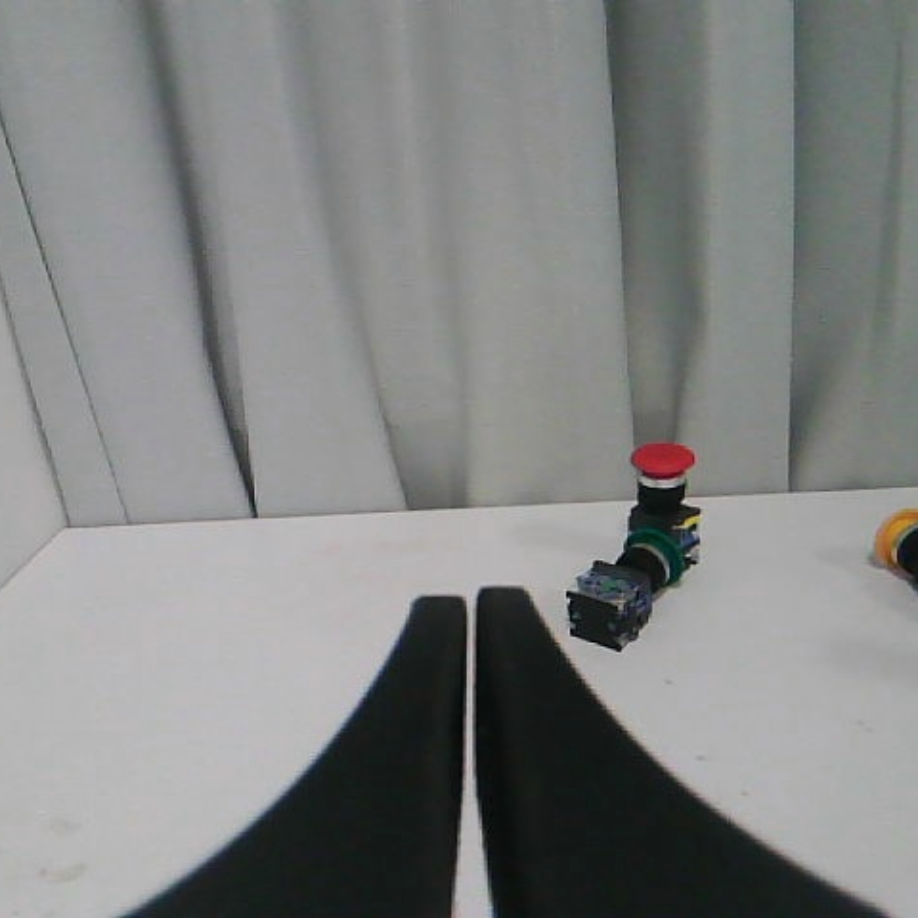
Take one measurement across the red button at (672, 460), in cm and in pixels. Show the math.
Actual size ≈ 3.7 cm
Endpoints: (632, 460), (695, 460)
Size in pixels = 695 - 632 = 63 px
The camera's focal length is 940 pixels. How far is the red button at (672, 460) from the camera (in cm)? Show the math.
Distance from the camera = focal length * actual size / size in pixels = 940 * 3.7 / 63 = 55.2 cm
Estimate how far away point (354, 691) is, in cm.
50.1
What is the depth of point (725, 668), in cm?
49.2
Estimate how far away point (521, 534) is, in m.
0.647
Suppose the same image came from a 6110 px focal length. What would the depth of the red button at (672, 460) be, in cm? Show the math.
Distance from the camera = focal length * actual size / size in pixels = 6110 * 3.7 / 63 = 358.8 cm
